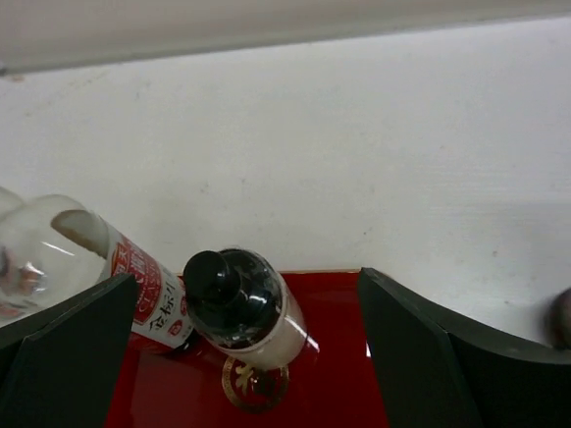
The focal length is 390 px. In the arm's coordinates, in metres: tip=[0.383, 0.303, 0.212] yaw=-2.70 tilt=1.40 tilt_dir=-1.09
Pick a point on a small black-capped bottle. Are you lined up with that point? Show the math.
Small black-capped bottle: pixel (237, 306)
Spot straight below the gripper: (313, 366)
Gap right in the picture ≈ -0.024 m
Gap up in the picture ≈ 0.014 m
Picture right, in the arm's axes = (cos(yaw), sin(yaw)) = (cos(-2.70), sin(-2.70)) = (-0.904, -0.427)
Picture up, in the arm's axes = (-sin(yaw), cos(yaw)) = (0.427, -0.904)
Move = gap right × picture right + gap up × picture up = -0.024 × (-0.904, -0.427) + 0.014 × (0.427, -0.904) = (0.028, -0.002) m
Goal = tip + move = (0.383, 0.303) + (0.028, -0.002) = (0.411, 0.301) m
Distance to move = √(0.028² + (-0.002)²) = 0.028 m
Lined up (within 0.02 m)? 0.028 ≥ 0.02, so no
